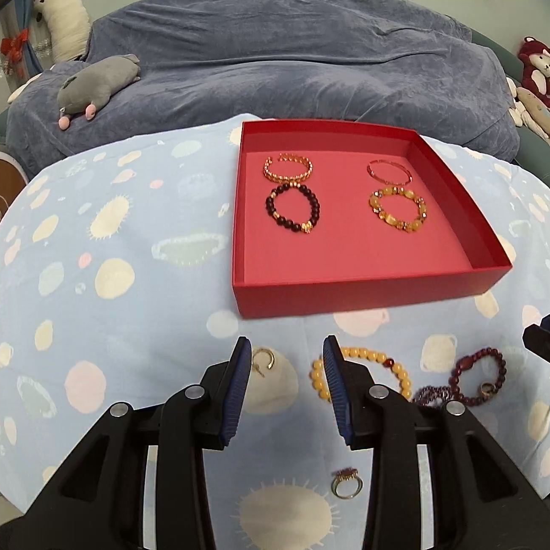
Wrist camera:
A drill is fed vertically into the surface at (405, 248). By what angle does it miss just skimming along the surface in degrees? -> About 90 deg
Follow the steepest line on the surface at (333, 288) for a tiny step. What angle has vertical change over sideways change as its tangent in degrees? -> About 90 deg
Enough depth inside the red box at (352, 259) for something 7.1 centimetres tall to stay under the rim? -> Nope
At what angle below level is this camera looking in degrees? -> About 57 deg
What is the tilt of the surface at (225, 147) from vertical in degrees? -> About 90 deg
